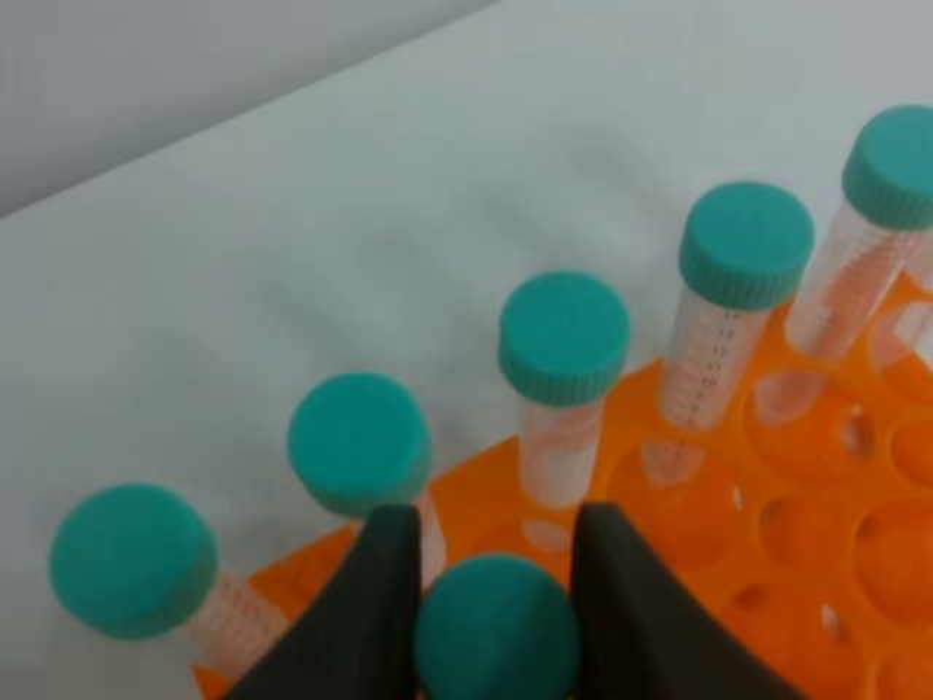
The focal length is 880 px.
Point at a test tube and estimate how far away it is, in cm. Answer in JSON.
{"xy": [497, 633], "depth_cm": 10.2}
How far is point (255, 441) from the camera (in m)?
0.24
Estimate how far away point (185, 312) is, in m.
0.27
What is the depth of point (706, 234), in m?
0.14
